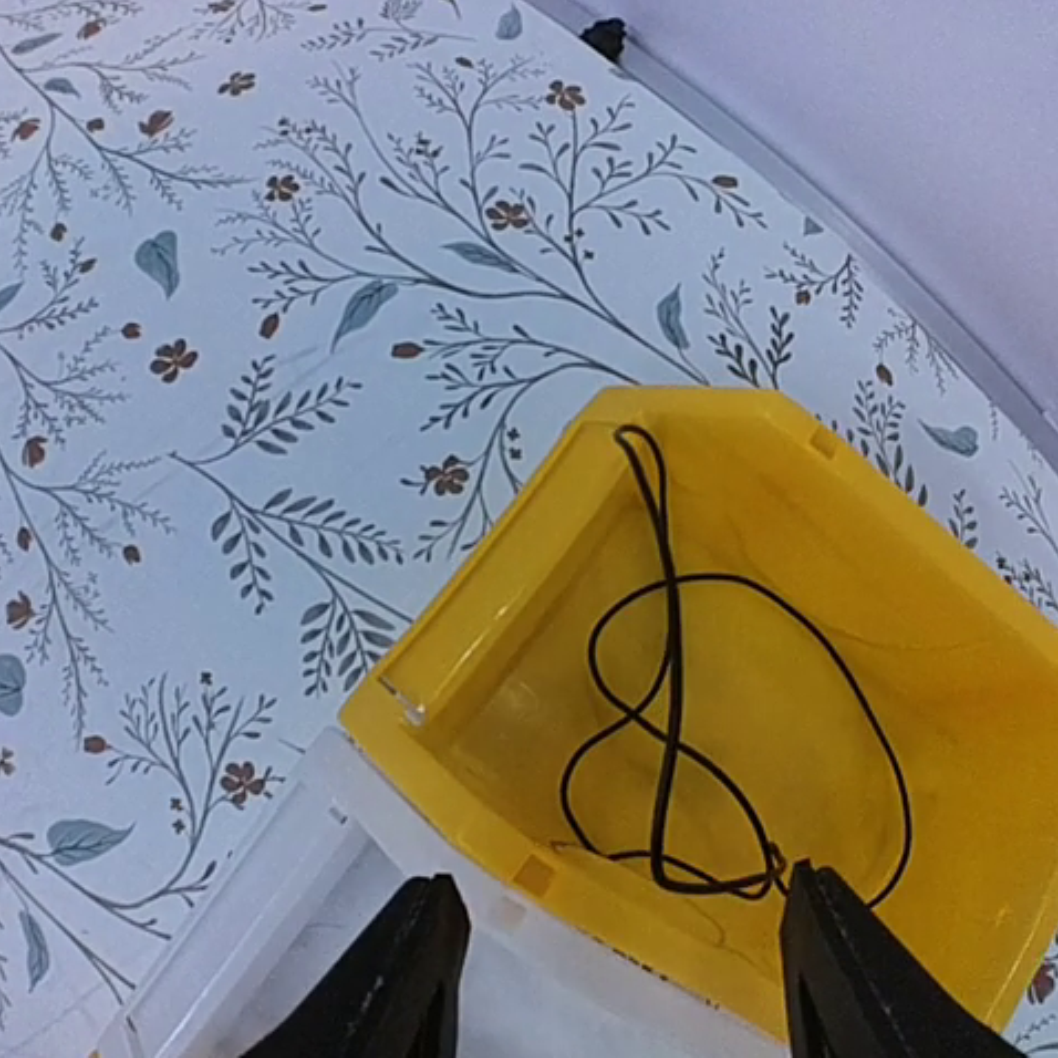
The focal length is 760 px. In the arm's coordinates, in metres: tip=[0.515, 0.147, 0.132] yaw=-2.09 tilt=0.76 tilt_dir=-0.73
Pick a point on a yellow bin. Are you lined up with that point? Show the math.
Yellow bin: pixel (1012, 735)
Going straight down, the gripper lands at: (575, 863)
Error right in the picture ≈ 0.130 m
Error up in the picture ≈ 0.018 m
Picture right, in the arm's axes = (cos(yaw), sin(yaw)) = (cos(-2.09), sin(-2.09)) = (-0.496, -0.868)
Picture up, in the arm's axes = (-sin(yaw), cos(yaw)) = (0.868, -0.496)
Move = error right × picture right + error up × picture up = 0.130 × (-0.496, -0.868) + 0.018 × (0.868, -0.496) = (-0.049, -0.122) m
Goal = tip + move = (0.515, 0.147) + (-0.049, -0.122) = (0.466, 0.025) m
Distance to move = √((-0.049)² + (-0.122)²) = 0.131 m
Lined up (within 0.02 m)? 0.131 ≥ 0.02, so no
